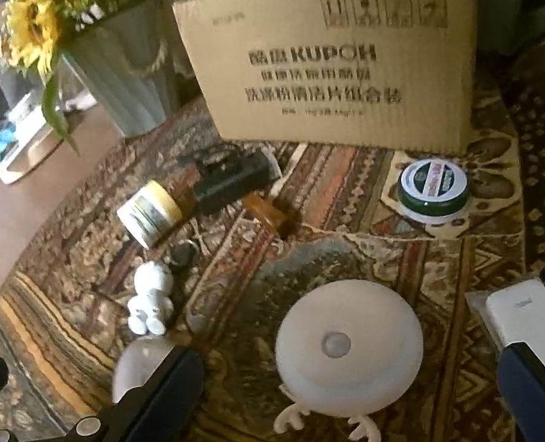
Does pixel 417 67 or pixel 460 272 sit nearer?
pixel 460 272

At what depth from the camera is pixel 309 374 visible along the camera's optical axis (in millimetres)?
155

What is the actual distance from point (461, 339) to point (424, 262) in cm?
5.5

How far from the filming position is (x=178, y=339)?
8.60 inches

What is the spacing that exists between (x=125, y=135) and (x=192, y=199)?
0.224m

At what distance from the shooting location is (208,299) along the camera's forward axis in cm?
23.5

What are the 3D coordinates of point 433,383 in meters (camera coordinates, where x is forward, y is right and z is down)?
(0.153, 0.075, 0.078)

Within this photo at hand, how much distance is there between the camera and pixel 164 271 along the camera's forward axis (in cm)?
24.1

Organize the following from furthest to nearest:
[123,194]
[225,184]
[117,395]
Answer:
[123,194] > [225,184] > [117,395]

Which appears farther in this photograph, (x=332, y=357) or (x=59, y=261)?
(x=59, y=261)

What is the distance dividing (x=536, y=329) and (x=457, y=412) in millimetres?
58

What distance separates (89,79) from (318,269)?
0.370 meters

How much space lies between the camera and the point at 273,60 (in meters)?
0.266

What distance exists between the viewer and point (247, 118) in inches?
12.81

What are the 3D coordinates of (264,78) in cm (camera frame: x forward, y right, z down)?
(28.3, -1.0, -11.4)

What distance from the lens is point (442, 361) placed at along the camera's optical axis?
0.523 feet

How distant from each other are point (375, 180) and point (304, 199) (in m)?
0.054

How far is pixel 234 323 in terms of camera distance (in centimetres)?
21.6

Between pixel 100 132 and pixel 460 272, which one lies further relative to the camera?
pixel 100 132

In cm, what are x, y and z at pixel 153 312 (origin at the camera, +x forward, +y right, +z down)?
(21.8, -7.6, 5.5)

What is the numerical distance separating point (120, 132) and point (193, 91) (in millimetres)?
116

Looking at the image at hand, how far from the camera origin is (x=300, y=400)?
6.19 inches

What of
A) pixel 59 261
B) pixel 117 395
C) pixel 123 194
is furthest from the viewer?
pixel 123 194
